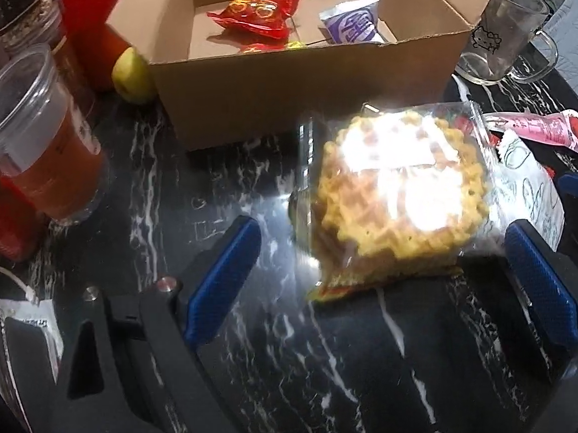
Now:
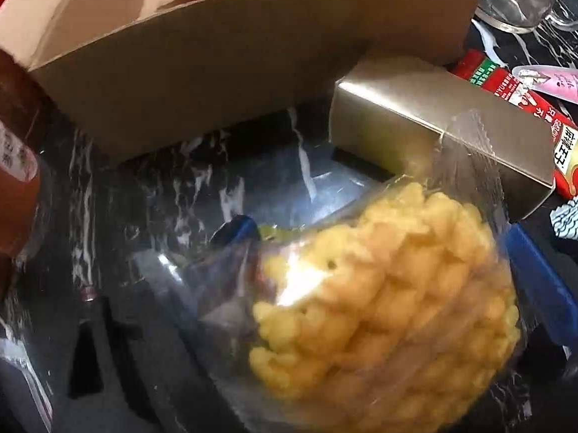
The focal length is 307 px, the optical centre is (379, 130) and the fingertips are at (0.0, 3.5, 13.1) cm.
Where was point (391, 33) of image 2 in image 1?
[398, 84]
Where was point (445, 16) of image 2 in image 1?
[434, 74]
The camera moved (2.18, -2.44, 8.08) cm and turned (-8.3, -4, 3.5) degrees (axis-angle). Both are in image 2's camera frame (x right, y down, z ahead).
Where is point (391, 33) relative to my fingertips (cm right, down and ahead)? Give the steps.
Same point in image 1: (398, 84)
Lens distortion: small
With the camera's turn undone = (398, 84) rotated by (8.3, 4, -3.5) degrees = (416, 35)
Shift in x = 416 - 391 = 25 px
Pixels from centre = 416 - 379 = 37 px
Depth = (focal length * move right - pixels from centre * move ahead) / shift = (307 * 2.18 - 37 * 8.08) / 25 = (669.26 - 298.96) / 25 = 370.3 / 25 = 14.8 cm
Right of the camera: about 0.6 cm
Down from the camera: about -4.9 cm
From the fingertips = (right, down, depth) - fingertips = (0.6, -4.9, 14.8) - (0.0, 3.5, 13.1) = (0.6, -8.4, 1.7) cm
Between the fingers? no
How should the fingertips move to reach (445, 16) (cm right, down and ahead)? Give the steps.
Same point in image 1: (434, 74)
Lens distortion: small
With the camera's turn undone = (434, 74) rotated by (8.3, 4, -3.5) degrees = (454, 21)
Shift in x = 454 - 445 = 9 px, too small to triangulate
Depth: about 15.3 cm
Right of the camera: about 3.5 cm
Down from the camera: about -6.1 cm
From the fingertips = (right, down, depth) - fingertips = (3.5, -6.1, 15.3) - (0.0, 3.5, 13.1) = (3.5, -9.6, 2.2) cm
Between the fingers? no
